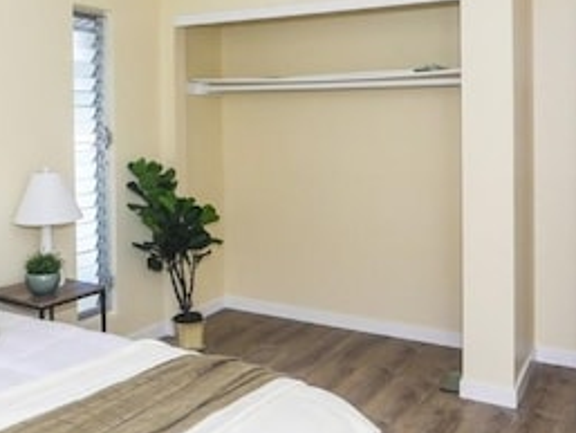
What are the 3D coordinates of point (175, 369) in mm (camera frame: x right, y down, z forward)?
(-376, 490, 2298)

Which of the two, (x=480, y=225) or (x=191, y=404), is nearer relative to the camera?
(x=191, y=404)

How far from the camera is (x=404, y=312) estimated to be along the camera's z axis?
15.6 ft

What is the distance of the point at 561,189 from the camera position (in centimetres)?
421

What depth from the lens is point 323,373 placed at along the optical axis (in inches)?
163

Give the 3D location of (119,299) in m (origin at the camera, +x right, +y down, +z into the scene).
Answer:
(-1.04, 0.50, 4.20)

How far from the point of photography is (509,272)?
367cm

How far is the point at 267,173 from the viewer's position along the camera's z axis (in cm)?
510

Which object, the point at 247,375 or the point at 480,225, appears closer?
the point at 247,375

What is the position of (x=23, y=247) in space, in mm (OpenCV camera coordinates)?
(-1390, 159, 3510)

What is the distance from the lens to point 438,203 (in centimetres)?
453

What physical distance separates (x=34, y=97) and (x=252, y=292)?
2415 millimetres

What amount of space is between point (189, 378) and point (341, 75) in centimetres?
268

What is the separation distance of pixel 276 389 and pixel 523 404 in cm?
204

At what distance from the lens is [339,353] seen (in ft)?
14.7

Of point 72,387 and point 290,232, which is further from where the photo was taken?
point 290,232

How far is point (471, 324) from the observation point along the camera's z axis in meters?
3.77

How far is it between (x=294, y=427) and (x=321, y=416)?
0.14 metres

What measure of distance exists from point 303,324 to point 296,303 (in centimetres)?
16

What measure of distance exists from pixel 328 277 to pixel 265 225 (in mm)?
600

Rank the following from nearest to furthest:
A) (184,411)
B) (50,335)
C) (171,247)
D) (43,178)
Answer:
(184,411)
(50,335)
(43,178)
(171,247)

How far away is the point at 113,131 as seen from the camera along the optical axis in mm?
4051

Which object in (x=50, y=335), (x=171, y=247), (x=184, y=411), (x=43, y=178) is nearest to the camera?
(x=184, y=411)
